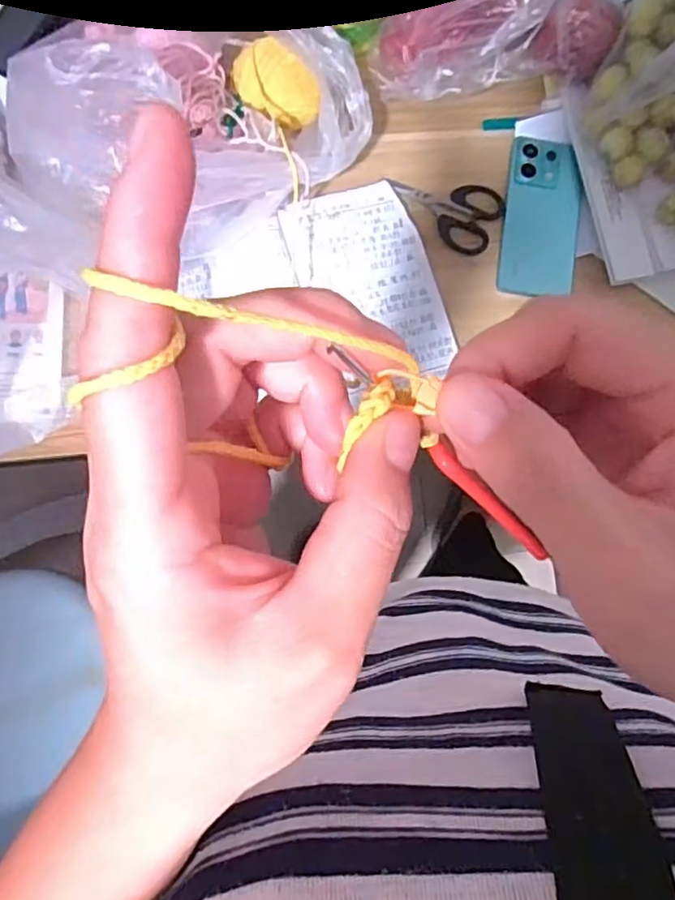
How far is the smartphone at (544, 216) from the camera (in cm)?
62.6
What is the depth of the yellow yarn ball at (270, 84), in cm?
56.8
